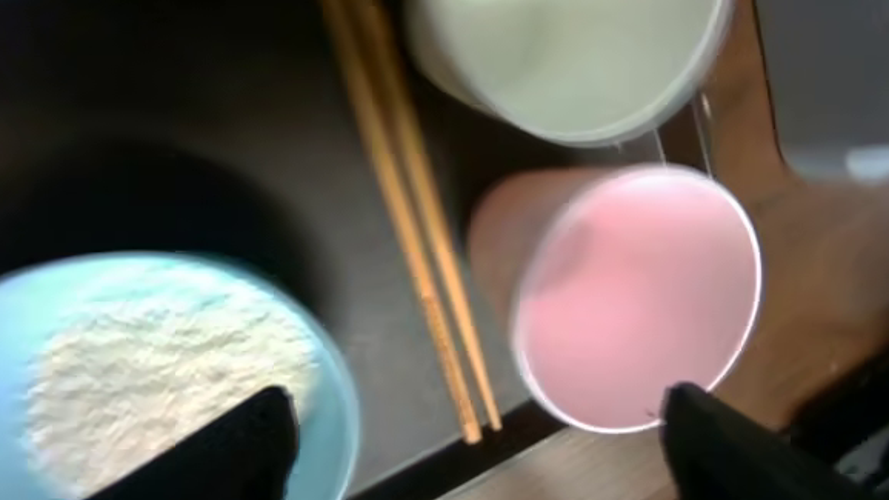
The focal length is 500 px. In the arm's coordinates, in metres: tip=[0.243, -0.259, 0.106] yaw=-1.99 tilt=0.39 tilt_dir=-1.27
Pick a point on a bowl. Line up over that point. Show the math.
Bowl: at (31, 300)
Where the gripper would land: (389, 265)
Offset right in the image ~ -0.112 m
Offset up in the image ~ 0.001 m
Image right, in the arm's axes = (cos(yaw), sin(yaw)) = (cos(-1.99), sin(-1.99)) = (-0.407, -0.913)
Image up, in the arm's axes = (-sin(yaw), cos(yaw)) = (0.913, -0.407)
Move = offset right * image right + offset up * image up = -0.112 * (-0.407, -0.913) + 0.001 * (0.913, -0.407) = (0.046, 0.102) m
Target = tip + move = (0.243, -0.259) + (0.046, 0.102) = (0.289, -0.157) m
Distance to move = sqrt(0.046**2 + 0.102**2) = 0.112 m
Lined up to begin with (within 0.02 m)? 0.112 >= 0.02, so no
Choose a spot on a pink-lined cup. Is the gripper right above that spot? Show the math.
Pink-lined cup: at (652, 310)
Where the gripper would land: (389, 265)
Offset right in the image ~ 0.078 m
Offset up in the image ~ -0.005 m
Image right, in the arm's axes = (cos(yaw), sin(yaw)) = (cos(-1.99), sin(-1.99)) = (-0.407, -0.913)
Image up, in the arm's axes = (-sin(yaw), cos(yaw)) = (0.913, -0.407)
Move = offset right * image right + offset up * image up = 0.078 * (-0.407, -0.913) + (-0.005) * (0.913, -0.407) = (-0.036, -0.069) m
Target = tip + move = (0.243, -0.259) + (-0.036, -0.069) = (0.207, -0.328) m
Distance to move = sqrt((-0.036)**2 + (-0.069)**2) = 0.078 m
Lined up (within 0.02 m)? 0.078 >= 0.02, so no
